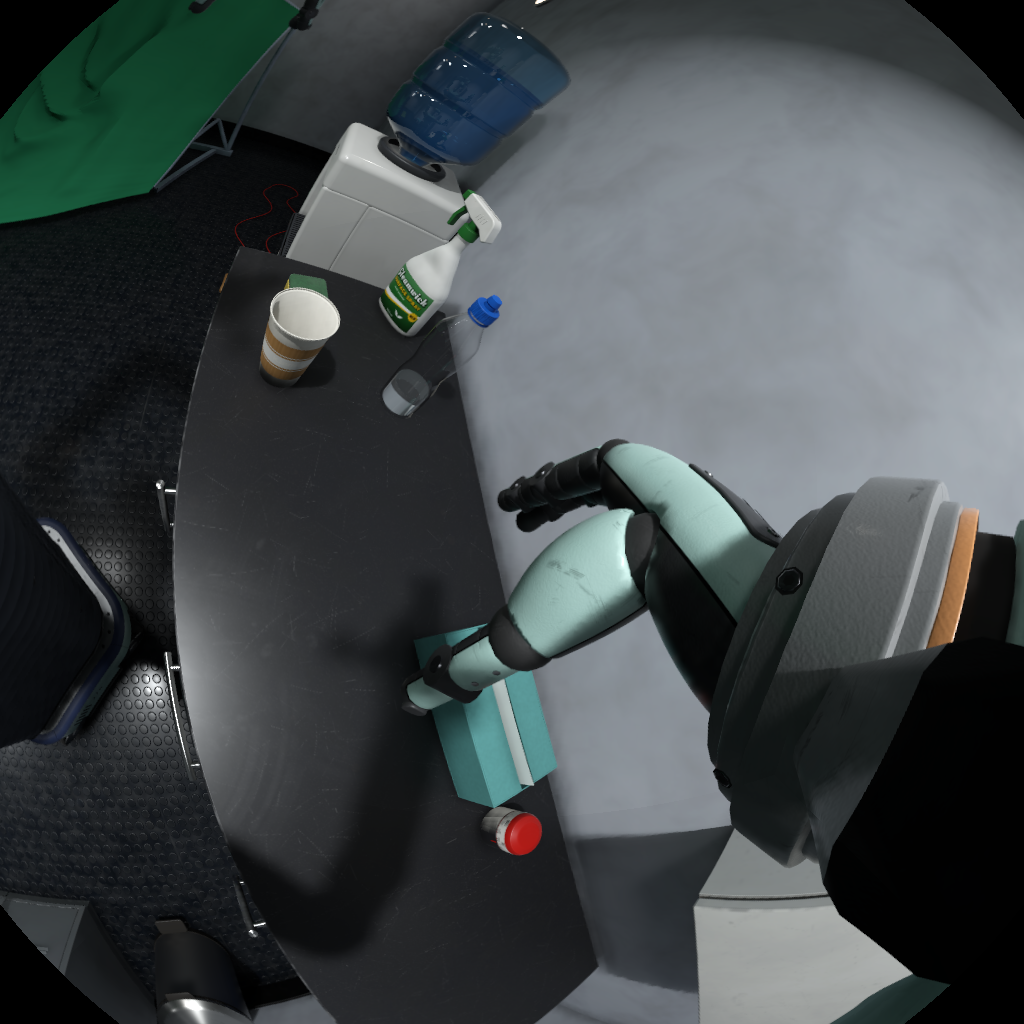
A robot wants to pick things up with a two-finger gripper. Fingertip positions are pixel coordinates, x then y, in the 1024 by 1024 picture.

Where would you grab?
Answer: [[258, 336], [324, 358]]

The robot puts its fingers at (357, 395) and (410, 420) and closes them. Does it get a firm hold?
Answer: No

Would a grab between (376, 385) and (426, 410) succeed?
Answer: Yes

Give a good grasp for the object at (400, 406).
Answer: [[384, 379], [421, 411]]

